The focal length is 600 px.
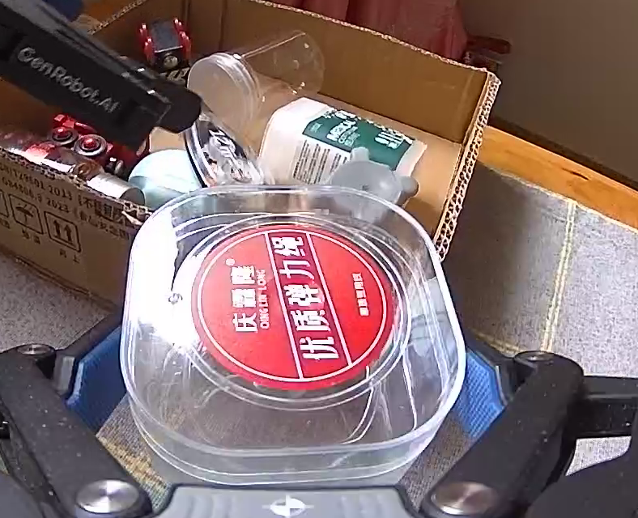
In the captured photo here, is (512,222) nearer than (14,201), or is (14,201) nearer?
(14,201)

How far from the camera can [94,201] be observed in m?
0.246

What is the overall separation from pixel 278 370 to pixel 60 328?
0.712 ft

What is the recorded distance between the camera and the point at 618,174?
139.1 cm

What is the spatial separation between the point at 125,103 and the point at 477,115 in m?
0.281

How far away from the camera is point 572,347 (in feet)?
1.097

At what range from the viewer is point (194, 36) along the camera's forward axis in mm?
457

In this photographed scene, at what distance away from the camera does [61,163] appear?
11.08 inches

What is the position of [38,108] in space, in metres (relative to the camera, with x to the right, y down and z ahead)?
(-0.172, -0.089, 0.333)

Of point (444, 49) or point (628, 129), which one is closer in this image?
point (444, 49)

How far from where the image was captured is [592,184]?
457 mm

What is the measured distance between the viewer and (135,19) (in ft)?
1.290

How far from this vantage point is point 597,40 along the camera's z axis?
1.221 meters

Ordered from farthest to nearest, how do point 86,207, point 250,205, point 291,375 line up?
point 86,207
point 250,205
point 291,375

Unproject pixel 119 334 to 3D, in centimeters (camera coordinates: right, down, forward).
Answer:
(-3.8, 1.5, 11.1)

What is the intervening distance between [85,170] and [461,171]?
19.3 centimetres

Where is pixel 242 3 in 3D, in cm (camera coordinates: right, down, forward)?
(-5.7, -19.3, 42.8)

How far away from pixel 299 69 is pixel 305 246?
1.032 feet

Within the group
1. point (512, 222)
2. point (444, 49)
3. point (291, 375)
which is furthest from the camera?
point (444, 49)

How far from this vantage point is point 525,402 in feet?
0.268

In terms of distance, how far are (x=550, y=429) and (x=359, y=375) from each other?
0.147 feet

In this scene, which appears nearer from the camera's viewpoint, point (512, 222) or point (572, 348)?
point (572, 348)

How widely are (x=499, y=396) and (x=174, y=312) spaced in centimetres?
6.2
